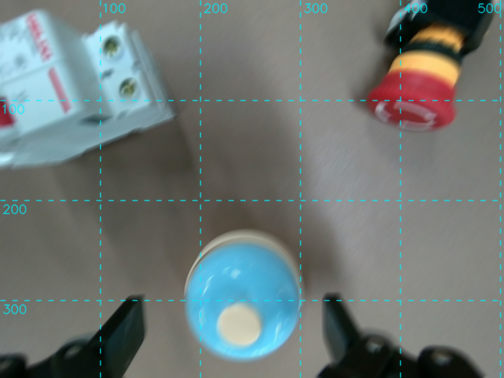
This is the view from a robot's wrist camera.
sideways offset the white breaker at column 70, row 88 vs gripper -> About 52 mm left, I think.
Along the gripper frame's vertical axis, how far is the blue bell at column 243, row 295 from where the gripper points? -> Should be 15 mm up.
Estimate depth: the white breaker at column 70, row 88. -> Its depth is about 103 mm.
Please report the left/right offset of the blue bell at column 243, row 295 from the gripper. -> 6 mm right, roughly.
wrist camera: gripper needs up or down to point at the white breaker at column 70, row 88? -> Looks like up.
